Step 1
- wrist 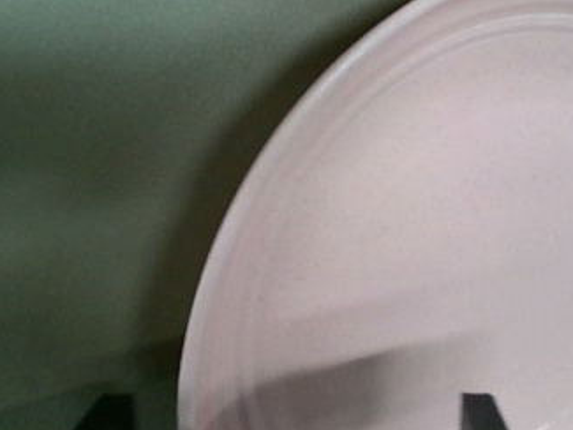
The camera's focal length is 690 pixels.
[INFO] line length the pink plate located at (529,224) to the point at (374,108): 61 mm
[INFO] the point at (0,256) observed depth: 144 mm
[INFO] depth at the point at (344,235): 166 mm
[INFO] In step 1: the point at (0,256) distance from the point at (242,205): 53 mm
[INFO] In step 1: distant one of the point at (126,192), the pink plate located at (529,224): the pink plate located at (529,224)
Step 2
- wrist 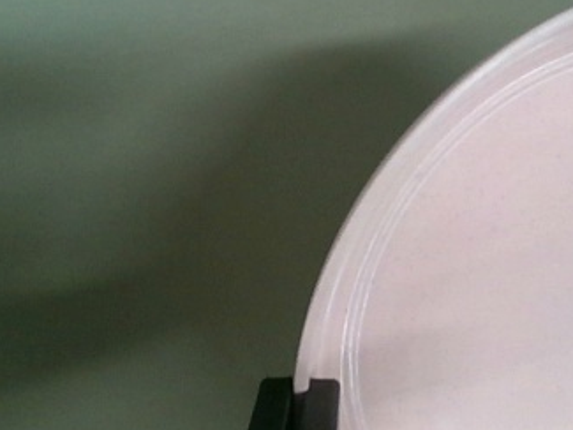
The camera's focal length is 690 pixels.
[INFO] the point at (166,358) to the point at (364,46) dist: 156 mm
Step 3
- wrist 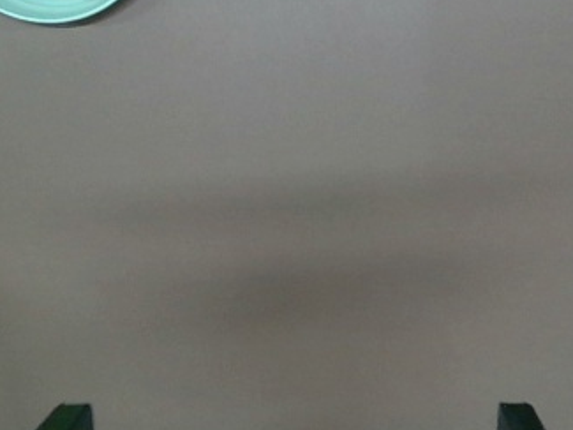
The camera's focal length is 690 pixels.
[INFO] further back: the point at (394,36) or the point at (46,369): the point at (46,369)
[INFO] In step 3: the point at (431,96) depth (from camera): 622 mm
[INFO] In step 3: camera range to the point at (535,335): 675 mm
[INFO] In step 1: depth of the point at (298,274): 164 mm
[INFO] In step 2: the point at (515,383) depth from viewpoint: 178 mm
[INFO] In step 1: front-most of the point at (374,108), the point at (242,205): the point at (242,205)
